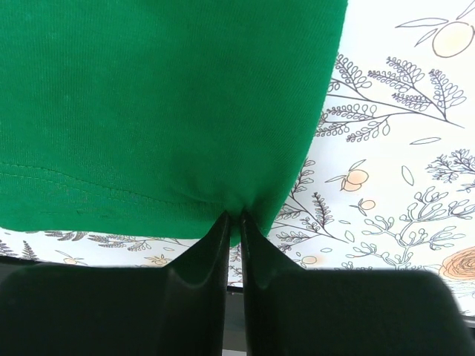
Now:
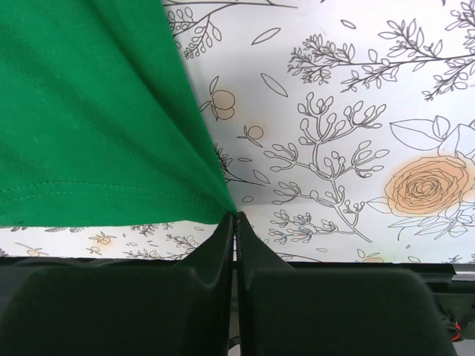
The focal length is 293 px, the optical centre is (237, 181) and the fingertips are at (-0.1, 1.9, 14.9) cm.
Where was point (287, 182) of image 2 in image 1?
[369, 243]
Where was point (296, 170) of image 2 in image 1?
[383, 236]
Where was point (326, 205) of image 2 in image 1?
[389, 263]
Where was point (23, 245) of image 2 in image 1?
[63, 253]
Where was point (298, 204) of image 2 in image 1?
[367, 259]
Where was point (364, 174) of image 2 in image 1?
[435, 247]
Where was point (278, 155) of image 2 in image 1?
[375, 223]
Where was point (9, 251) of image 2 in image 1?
[42, 257]
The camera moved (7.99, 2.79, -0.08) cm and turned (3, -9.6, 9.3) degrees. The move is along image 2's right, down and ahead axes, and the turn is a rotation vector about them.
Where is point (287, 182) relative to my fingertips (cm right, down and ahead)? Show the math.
In image 1: (369, 243)
Lens distortion: small
Corrected for the turn = (369, 243) rotated by (-3, 9.6, -9.3) degrees = (446, 237)
Disparity in x = 446 - 287 = 159 px
Pixels from centre = 446 - 237 = 209 px
Depth = (focal length × move right - pixels from centre × move ahead) / disparity = (293 × 7.99 - 209 × (-0.08)) / 159 = (2341.07 - (-16.72)) / 159 = 2357.79 / 159 = 14.8 cm
Right of the camera = (x - centre x) × depth / focal length = (287 - 237) × 14.8 / 293 = 2.5 cm
Down from the camera = (y - centre y) × depth / focal length = (182 - 181) × 14.8 / 293 = 0.1 cm
From the fingertips = (right, down, depth) - fingertips = (2.5, 0.1, 14.8) - (-0.1, 1.9, 14.9) = (2.6, -1.8, -0.1) cm
If I closed now, would that point be between the fingertips? maybe
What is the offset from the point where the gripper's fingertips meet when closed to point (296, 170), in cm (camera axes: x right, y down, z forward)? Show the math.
In image 1: (383, 236)
Lens distortion: small
Corrected for the turn = (383, 236) rotated by (-3, 9.6, -9.3) degrees = (462, 227)
Disparity in x = 462 - 296 = 166 px
Pixels from centre = 462 - 237 = 225 px
Depth = (focal length × move right - pixels from centre × move ahead) / disparity = (293 × 7.99 - 225 × (-0.08)) / 166 = (2341.07 - (-18)) / 166 = 2359.07 / 166 = 14.2 cm
Right of the camera = (x - centre x) × depth / focal length = (296 - 237) × 14.2 / 293 = 2.9 cm
Down from the camera = (y - centre y) × depth / focal length = (170 - 181) × 14.2 / 293 = -0.5 cm
From the fingertips = (right, down, depth) - fingertips = (2.9, -0.5, 14.2) - (-0.1, 1.9, 14.9) = (3.0, -2.4, -0.7) cm
If I closed now, would that point be between the fingertips? no
